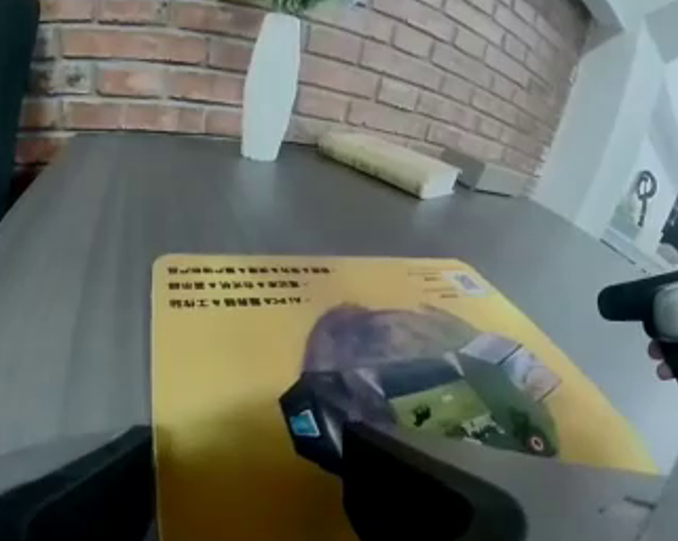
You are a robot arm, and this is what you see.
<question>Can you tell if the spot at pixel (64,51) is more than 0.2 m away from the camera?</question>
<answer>Yep.</answer>
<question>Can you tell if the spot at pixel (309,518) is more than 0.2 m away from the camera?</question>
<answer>Nope.</answer>
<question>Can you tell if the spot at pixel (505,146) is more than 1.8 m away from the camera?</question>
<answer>Nope.</answer>
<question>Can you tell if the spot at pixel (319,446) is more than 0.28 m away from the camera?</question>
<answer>Nope.</answer>
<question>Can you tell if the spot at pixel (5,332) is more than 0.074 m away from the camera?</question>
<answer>Yep.</answer>
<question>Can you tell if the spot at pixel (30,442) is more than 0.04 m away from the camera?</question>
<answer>Yep.</answer>
